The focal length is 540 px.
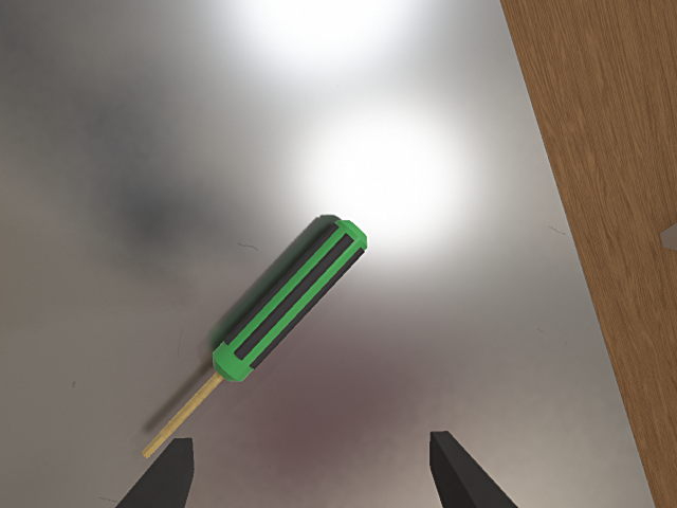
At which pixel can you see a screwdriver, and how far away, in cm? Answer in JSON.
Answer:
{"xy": [277, 313], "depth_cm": 20.0}

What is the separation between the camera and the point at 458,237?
9.29 inches

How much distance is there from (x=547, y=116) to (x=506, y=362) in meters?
1.184

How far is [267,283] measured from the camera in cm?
21.3

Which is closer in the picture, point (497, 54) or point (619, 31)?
point (497, 54)

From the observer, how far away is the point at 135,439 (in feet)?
0.693

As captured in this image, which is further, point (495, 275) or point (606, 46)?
point (606, 46)

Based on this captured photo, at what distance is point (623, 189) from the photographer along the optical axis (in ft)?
4.691

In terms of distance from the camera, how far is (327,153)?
0.208m

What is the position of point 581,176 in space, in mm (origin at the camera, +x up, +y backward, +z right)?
(195, -1377, 606)

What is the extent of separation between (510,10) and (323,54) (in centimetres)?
117.5

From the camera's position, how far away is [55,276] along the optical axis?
18.7cm

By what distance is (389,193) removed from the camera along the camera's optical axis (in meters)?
0.221

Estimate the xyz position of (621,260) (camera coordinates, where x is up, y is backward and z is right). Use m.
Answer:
(-0.018, -1.486, 0.761)

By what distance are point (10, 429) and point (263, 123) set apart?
0.478 feet

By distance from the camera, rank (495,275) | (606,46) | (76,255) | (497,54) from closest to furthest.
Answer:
(76,255), (497,54), (495,275), (606,46)

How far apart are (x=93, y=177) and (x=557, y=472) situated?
0.267 m

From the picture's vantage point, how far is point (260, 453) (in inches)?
9.08
